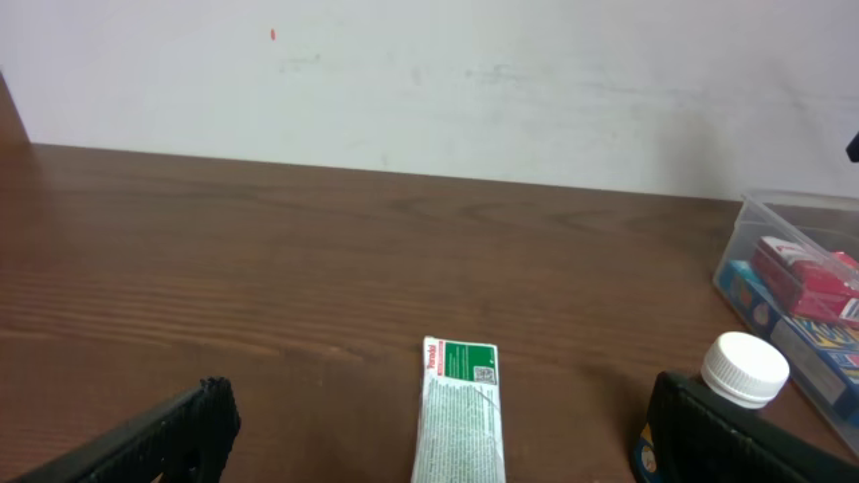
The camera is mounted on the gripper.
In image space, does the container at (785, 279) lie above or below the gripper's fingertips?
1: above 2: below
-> 1
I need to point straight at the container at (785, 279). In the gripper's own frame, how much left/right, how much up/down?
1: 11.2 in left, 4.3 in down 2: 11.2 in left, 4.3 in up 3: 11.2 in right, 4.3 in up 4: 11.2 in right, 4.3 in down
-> 4
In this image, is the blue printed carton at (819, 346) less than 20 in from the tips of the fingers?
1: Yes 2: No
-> 1
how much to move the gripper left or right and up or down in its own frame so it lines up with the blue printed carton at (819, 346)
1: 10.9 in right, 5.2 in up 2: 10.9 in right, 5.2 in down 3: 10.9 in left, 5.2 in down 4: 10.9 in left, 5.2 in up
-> 2
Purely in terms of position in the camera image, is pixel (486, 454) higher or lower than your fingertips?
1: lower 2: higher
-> 1
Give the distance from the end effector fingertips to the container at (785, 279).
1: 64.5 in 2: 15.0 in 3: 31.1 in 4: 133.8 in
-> 2
